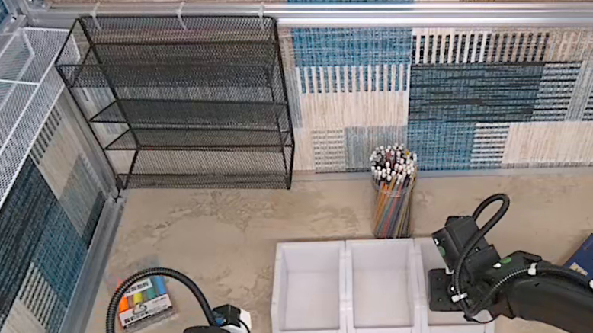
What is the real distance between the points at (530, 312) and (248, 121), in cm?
71.8
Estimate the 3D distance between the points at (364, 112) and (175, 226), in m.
0.442
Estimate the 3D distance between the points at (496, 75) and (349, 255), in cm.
44.4
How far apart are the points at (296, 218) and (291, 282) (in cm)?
15.9
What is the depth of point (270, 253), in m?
1.005
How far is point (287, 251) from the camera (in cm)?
101.1
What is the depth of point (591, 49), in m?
1.051
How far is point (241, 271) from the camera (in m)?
1.080
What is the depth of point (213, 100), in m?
1.125
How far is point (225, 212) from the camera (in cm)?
117.0
